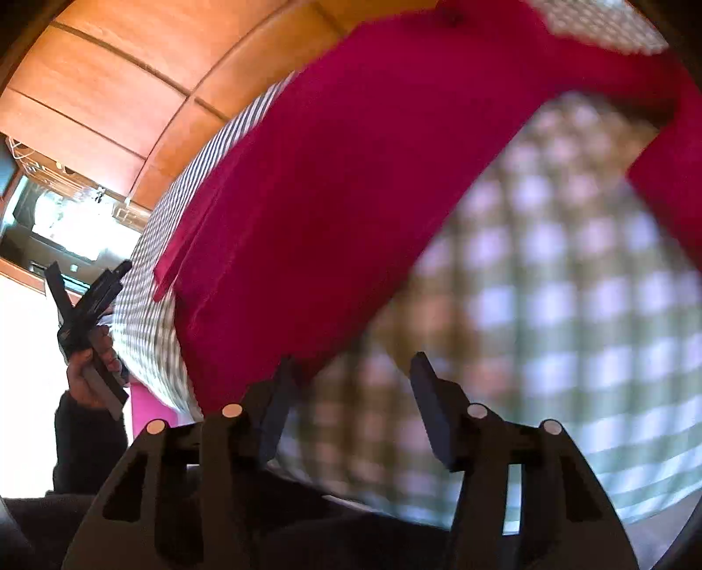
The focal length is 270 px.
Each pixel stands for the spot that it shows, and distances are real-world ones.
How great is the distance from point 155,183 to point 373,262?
1.014m

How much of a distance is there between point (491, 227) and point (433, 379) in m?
0.084

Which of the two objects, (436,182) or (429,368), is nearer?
(429,368)

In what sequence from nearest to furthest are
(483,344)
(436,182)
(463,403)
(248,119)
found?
(463,403)
(483,344)
(436,182)
(248,119)

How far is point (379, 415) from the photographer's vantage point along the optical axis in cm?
12.2

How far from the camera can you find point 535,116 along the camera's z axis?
0.121 meters

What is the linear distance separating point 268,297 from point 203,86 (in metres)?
0.610

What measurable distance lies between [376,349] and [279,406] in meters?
0.065

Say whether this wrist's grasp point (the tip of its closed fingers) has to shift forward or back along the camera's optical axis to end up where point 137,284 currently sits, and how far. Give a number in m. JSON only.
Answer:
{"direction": "forward", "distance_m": 0.276}

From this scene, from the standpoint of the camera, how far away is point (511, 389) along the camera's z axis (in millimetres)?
91

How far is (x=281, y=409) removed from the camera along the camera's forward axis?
3.41 inches

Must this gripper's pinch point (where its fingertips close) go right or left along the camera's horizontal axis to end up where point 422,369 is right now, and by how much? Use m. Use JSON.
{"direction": "right", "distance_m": 0.026}

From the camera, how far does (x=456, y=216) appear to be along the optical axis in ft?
0.447

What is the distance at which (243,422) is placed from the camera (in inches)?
2.70

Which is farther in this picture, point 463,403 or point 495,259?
point 495,259

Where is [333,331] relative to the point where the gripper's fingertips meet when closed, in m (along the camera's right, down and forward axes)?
(-0.010, -0.015, 0.022)

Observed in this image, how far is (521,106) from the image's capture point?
125mm

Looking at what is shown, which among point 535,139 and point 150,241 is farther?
point 150,241

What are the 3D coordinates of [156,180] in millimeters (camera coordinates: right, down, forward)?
(-694, -406, 730)

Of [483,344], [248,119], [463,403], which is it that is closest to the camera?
[463,403]

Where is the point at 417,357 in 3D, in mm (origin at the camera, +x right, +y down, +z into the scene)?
(27, 26, 102)

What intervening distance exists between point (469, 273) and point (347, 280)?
67 millimetres

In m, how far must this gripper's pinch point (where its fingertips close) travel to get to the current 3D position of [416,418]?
0.040

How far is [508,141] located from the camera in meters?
0.130

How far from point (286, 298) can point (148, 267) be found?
15.91 inches

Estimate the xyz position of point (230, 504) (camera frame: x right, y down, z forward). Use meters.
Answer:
(-0.024, 0.043, 0.038)

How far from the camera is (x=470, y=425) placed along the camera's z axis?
2.51 inches
